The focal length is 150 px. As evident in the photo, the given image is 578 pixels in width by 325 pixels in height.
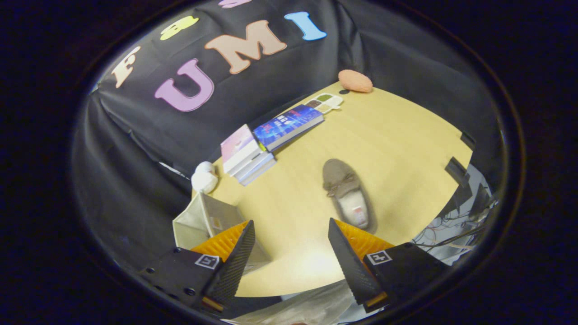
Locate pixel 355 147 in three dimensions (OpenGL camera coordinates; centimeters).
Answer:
(18.5, 7.1, -41.0)

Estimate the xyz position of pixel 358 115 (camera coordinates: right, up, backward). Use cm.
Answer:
(23.8, 22.1, -47.5)

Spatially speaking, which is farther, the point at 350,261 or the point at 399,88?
the point at 399,88

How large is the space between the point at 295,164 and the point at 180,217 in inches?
16.97

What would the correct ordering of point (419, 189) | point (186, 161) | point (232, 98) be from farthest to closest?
point (186, 161)
point (232, 98)
point (419, 189)

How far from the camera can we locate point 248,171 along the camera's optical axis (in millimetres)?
501

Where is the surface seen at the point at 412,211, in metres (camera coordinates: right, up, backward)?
(0.267, -0.111, -0.240)

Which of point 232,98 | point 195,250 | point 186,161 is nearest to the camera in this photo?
point 195,250

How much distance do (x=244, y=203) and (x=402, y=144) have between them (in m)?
0.546

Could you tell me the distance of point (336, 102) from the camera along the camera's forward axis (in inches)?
21.72

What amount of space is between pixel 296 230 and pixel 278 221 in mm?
61

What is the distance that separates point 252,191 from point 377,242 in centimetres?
45.4

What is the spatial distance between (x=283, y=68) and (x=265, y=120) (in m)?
0.365

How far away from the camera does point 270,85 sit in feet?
2.207

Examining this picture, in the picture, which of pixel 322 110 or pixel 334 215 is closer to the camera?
pixel 334 215

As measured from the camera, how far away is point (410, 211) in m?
0.242

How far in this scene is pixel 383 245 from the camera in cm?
8.0

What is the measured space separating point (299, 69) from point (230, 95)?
405mm

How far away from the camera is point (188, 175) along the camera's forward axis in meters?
0.848

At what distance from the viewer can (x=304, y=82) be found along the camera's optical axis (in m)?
0.710

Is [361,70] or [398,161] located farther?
[361,70]

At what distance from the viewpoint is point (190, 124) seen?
66.0 centimetres

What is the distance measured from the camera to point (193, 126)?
0.676m
